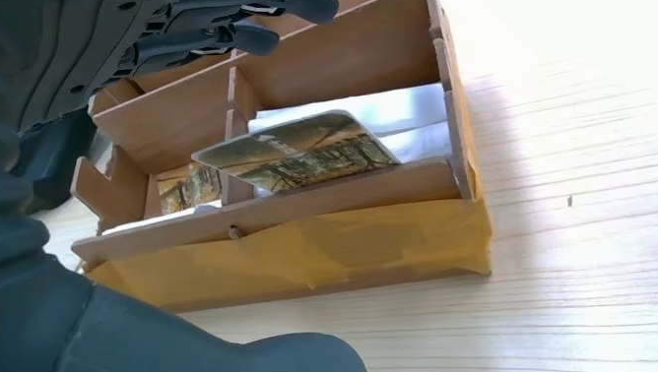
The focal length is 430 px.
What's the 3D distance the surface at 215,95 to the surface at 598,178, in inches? Looks like 7.6 in.
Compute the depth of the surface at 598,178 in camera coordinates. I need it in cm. 19.7 cm or so.
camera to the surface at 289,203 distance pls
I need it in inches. That's 6.8 in.
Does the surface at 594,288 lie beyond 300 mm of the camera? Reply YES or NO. NO.
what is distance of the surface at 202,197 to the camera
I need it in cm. Estimated at 25.1 cm.
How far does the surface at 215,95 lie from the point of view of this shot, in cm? Close to 22.8 cm.
